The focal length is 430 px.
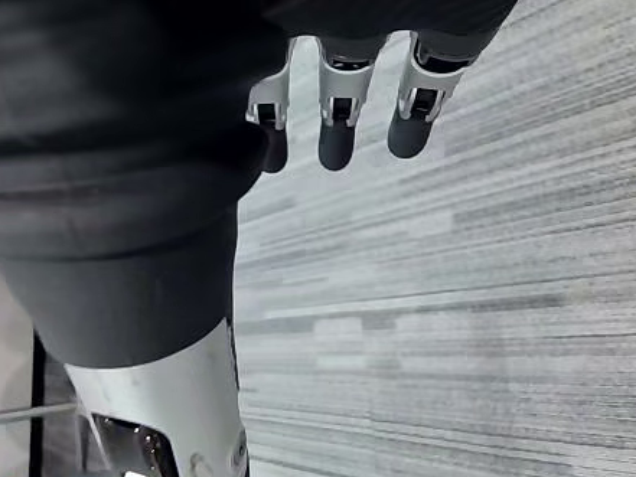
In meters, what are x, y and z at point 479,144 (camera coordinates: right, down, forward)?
(0.228, -0.134, 0.657)

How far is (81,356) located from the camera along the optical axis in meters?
0.057

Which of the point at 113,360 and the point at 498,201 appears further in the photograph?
the point at 498,201

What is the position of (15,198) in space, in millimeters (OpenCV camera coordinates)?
(-34, -5, 46)

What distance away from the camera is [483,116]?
25.84 inches

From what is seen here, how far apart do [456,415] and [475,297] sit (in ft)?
0.576

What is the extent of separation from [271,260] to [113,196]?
88.9cm

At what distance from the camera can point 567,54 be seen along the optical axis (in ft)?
1.958

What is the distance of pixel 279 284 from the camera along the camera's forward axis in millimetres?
911

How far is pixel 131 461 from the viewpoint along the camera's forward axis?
2.63 inches

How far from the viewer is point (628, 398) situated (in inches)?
20.84

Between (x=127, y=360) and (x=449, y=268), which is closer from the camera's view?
(x=127, y=360)

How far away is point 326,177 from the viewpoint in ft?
2.780

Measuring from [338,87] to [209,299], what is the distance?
112 millimetres

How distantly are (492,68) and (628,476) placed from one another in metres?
0.538

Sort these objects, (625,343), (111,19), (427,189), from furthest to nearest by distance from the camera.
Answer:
(427,189)
(625,343)
(111,19)

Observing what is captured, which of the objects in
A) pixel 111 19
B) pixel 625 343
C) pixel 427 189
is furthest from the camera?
pixel 427 189

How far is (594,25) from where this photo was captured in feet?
1.902

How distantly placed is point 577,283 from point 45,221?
63.0 cm

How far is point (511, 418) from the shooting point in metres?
0.604

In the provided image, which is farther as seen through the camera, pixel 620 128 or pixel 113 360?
pixel 620 128

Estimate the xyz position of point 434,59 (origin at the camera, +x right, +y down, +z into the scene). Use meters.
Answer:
(0.030, -0.047, 0.120)
